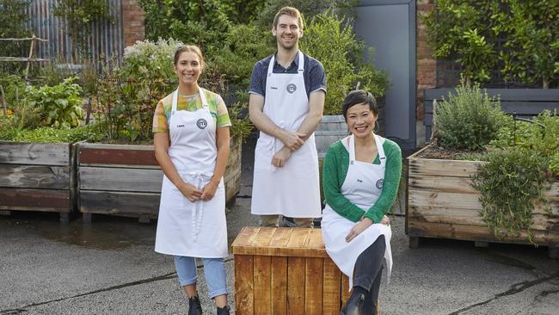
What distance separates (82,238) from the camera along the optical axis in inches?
252

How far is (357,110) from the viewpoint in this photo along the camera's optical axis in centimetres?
412

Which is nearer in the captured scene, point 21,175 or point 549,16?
point 21,175

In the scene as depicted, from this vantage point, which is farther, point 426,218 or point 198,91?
point 426,218

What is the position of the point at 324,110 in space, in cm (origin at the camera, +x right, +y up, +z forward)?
(41, 42, 724)

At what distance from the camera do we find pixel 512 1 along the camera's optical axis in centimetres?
971

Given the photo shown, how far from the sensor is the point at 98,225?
6.83 metres

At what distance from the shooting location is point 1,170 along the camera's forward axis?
22.5 feet

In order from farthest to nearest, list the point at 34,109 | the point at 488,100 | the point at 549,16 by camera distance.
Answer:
the point at 549,16 → the point at 34,109 → the point at 488,100

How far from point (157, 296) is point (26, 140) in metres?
2.66

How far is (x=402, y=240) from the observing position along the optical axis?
620 centimetres

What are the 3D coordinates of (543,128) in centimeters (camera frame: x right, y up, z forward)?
(210, 23, 638)

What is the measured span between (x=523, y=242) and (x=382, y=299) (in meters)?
1.33

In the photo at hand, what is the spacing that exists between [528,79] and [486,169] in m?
4.71

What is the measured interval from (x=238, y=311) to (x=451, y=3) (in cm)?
687

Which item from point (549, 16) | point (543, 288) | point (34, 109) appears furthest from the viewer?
point (549, 16)

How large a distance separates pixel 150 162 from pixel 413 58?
5.25 meters

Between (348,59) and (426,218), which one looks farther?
(348,59)

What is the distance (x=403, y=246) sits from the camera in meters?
6.03

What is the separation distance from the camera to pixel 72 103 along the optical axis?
7855mm

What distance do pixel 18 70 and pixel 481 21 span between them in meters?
7.11

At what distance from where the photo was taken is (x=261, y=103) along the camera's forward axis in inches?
192

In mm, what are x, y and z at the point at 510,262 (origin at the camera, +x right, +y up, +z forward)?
(1620, -739, 5613)
